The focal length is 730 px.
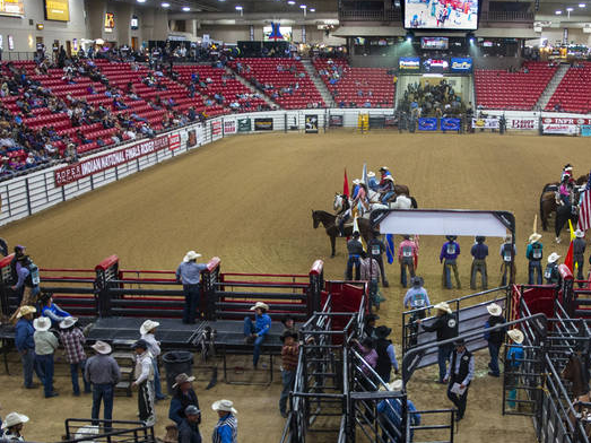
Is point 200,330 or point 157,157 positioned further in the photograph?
point 157,157

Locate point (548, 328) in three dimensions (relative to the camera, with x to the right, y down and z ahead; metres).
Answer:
(4.78, 2.01, 13.16)

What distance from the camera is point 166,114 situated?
150 ft

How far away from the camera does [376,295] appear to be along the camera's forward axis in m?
16.1

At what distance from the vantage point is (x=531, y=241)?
16.3m

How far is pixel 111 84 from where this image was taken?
46.5 metres

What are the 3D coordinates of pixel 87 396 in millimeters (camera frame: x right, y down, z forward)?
(-3598, 3077, 13141)

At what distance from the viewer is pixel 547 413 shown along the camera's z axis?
983 centimetres

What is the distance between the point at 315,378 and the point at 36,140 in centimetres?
2391

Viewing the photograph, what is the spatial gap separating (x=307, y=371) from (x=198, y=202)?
16084 millimetres

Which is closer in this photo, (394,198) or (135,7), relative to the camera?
(394,198)

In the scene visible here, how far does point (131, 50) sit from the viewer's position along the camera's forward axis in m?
56.3

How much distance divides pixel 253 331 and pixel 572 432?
23.0 ft

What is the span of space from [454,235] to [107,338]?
23.9 ft

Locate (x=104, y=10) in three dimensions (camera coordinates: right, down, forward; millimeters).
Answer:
(-14197, -15856, 59037)

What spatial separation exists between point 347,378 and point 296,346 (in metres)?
2.54

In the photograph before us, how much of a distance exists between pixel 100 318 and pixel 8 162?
15701mm

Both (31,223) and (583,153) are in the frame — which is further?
(583,153)

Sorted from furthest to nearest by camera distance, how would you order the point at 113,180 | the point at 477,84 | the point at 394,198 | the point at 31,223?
the point at 477,84, the point at 113,180, the point at 31,223, the point at 394,198

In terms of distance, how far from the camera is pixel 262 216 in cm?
2472

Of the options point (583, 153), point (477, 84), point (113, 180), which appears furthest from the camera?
point (477, 84)

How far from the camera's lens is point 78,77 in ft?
148

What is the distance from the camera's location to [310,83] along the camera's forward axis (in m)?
62.2
